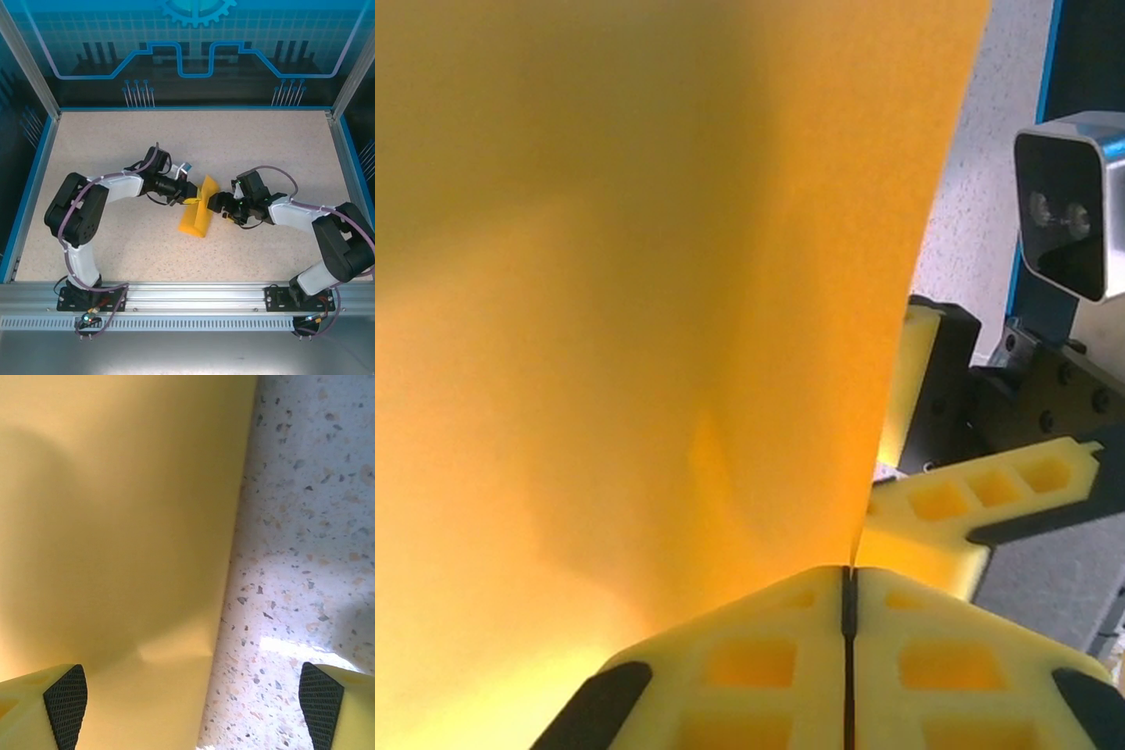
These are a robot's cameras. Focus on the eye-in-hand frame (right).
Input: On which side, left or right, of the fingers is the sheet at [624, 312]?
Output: From what I can see, left.
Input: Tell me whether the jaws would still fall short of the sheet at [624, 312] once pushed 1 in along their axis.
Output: yes
